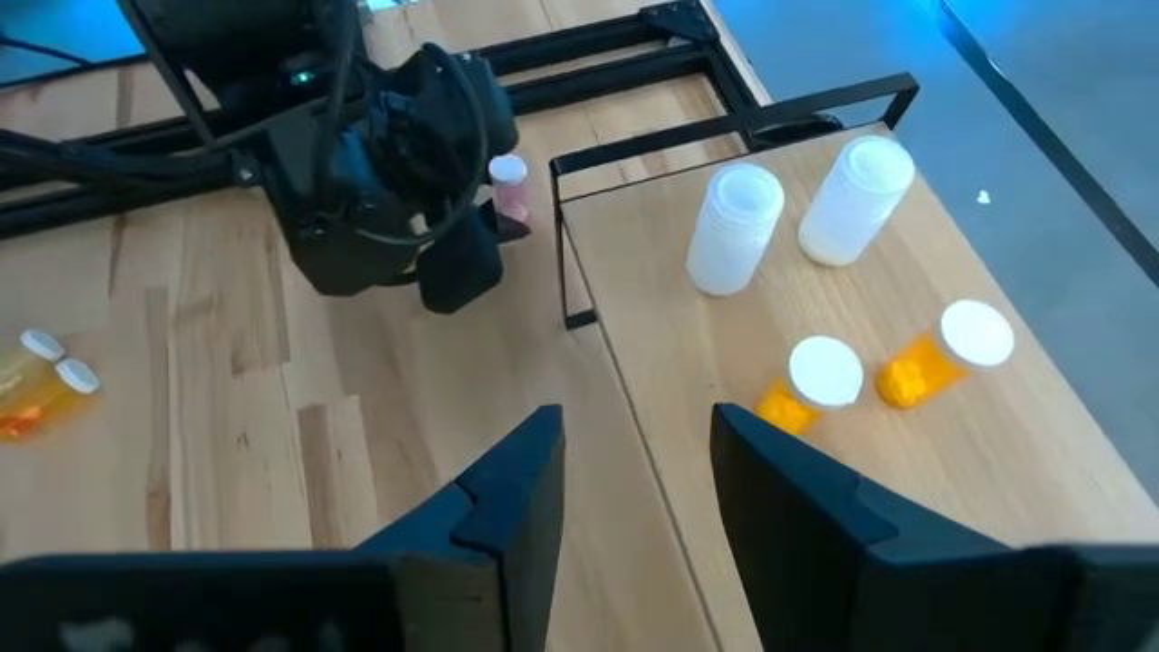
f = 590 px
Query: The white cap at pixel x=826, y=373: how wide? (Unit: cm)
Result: It's about 2.7 centimetres across.
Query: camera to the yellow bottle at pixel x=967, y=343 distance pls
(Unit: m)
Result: Depth: 0.213 metres.
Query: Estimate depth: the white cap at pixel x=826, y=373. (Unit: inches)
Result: I'd say 8.2 inches.
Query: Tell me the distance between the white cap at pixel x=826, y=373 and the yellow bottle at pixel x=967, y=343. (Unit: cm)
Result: Just about 5.5 centimetres.
